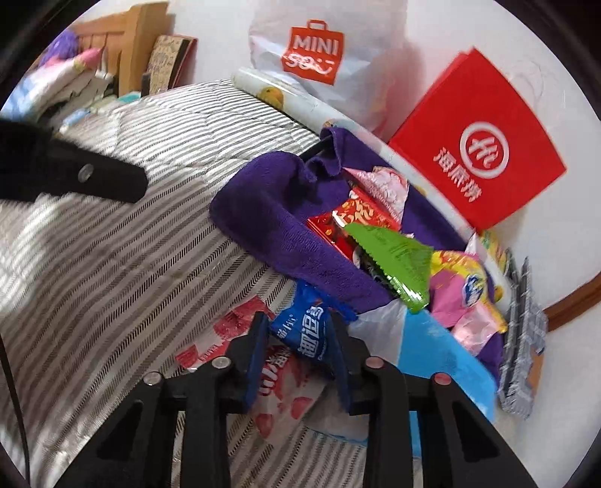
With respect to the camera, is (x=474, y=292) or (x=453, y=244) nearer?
(x=474, y=292)

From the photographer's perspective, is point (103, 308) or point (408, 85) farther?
point (408, 85)

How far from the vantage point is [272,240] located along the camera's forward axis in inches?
5.58

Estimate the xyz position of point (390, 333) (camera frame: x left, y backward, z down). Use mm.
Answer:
(-50, -112, 39)

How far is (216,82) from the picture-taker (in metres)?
0.28

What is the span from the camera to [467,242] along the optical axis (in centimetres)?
28.1

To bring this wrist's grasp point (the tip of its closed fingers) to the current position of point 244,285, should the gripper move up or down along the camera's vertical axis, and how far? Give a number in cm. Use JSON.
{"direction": "up", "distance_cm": 2.1}

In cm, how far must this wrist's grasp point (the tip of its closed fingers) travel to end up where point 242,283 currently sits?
4.5

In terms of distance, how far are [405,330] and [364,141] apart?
253mm

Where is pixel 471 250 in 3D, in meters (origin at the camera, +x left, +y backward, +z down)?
(-0.239, -0.250, -0.015)

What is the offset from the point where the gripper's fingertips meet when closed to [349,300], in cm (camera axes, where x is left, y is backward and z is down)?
(-3.3, -2.0, -1.0)

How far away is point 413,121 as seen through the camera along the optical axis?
0.27m

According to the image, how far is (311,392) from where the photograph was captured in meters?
0.11

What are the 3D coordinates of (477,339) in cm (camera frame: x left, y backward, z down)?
(-17.2, -16.0, 7.5)

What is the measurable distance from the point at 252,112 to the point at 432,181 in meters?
0.29

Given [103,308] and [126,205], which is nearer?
[103,308]

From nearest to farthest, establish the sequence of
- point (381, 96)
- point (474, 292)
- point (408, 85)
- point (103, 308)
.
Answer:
point (103, 308), point (474, 292), point (381, 96), point (408, 85)

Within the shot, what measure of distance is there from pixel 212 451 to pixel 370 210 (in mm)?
187

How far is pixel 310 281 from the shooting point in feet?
0.48

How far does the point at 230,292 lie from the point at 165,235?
0.195ft

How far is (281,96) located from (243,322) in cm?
30.1

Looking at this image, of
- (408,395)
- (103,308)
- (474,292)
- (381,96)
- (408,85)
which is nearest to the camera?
(408,395)

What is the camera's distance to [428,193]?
0.906 ft

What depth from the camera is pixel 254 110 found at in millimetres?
268

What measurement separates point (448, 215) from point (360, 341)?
0.29m

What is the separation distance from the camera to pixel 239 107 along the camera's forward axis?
0.26 m

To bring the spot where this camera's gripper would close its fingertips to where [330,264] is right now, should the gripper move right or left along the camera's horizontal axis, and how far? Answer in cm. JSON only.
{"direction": "right", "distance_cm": 1.9}
